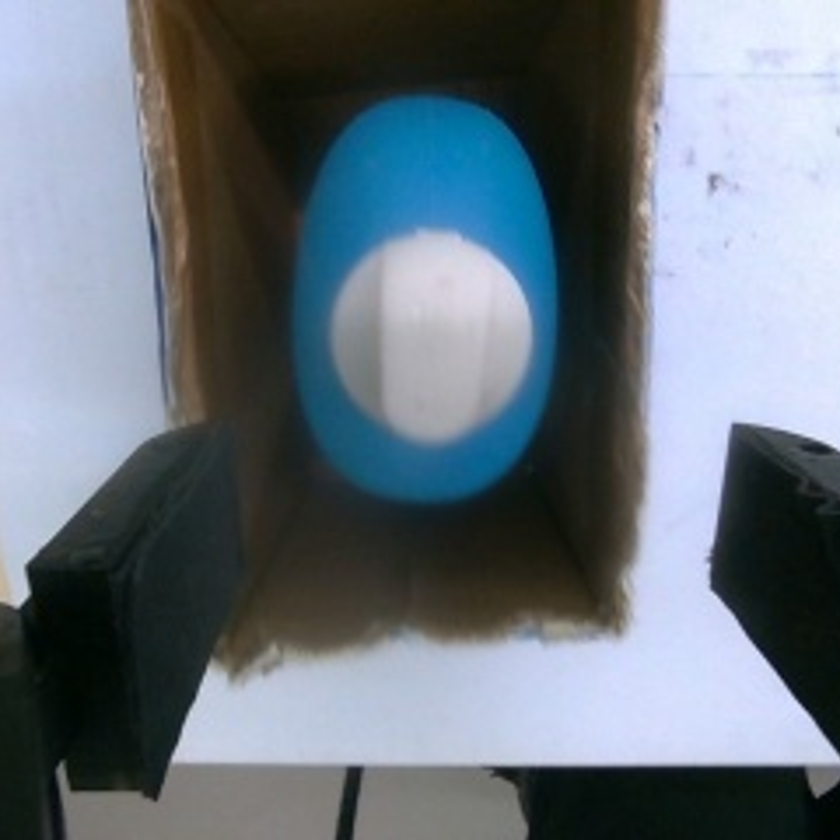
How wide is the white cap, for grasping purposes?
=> 3.3 cm or so.
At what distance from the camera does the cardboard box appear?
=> Roughly 19.0 cm.
